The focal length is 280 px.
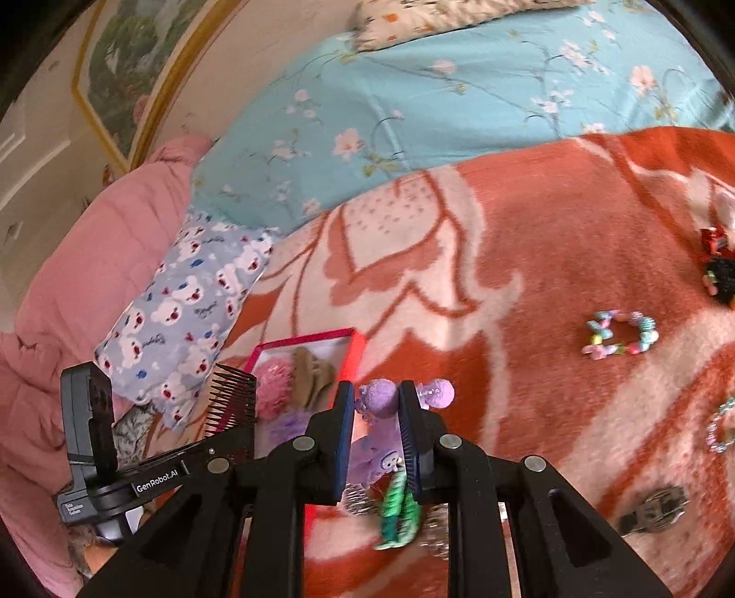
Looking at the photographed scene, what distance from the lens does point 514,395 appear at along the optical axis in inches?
8.57

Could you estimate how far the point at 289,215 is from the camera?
2.089 ft

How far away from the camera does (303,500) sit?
0.066 m

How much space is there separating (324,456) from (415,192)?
44.8 centimetres

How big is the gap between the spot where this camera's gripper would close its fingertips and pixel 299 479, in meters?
0.065

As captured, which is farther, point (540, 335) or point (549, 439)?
point (540, 335)

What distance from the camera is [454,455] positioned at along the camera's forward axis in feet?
0.241

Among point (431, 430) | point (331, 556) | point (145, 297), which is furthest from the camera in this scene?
point (145, 297)

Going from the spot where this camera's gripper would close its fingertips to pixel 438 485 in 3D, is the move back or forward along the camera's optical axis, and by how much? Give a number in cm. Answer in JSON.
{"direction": "back", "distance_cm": 6.2}

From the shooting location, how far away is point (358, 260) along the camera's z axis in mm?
483

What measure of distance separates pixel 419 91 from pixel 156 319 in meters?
0.675

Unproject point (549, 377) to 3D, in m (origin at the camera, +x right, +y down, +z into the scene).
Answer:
(0.150, 0.052, 0.203)

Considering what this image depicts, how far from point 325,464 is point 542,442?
18.0cm

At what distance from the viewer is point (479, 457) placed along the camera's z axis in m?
0.071

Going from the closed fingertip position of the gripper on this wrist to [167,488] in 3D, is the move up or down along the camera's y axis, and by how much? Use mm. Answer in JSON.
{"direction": "down", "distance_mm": 68}

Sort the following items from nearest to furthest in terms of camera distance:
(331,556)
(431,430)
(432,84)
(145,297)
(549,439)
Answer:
(431,430) → (549,439) → (331,556) → (432,84) → (145,297)

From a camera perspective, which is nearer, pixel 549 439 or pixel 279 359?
pixel 549 439

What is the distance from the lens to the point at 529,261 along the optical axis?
29.2 centimetres

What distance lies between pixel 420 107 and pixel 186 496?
52.1cm

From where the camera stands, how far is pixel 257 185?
0.589 m

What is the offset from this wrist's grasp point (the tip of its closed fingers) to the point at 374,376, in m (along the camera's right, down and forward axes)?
(0.001, 0.034, 0.195)

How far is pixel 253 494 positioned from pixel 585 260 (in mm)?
331

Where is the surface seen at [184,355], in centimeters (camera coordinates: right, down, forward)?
(-40.1, 8.5, 50.5)

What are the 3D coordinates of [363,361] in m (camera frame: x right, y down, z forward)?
(-0.012, 0.057, 0.348)

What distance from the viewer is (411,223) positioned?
45.0cm

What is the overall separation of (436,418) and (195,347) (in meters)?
0.591

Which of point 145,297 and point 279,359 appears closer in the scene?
point 279,359
